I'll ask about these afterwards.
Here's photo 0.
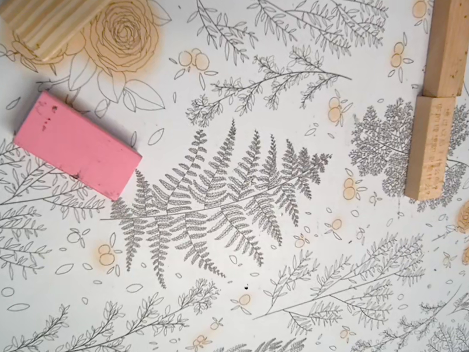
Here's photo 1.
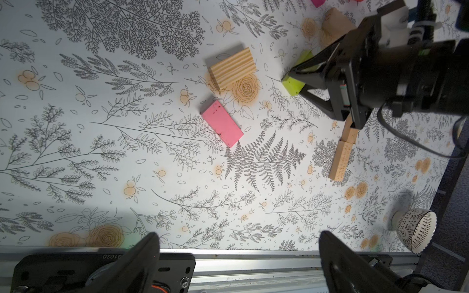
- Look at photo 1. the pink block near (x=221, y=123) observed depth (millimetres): 224
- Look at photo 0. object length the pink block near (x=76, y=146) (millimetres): 60
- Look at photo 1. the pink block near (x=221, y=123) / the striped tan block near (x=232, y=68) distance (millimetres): 69
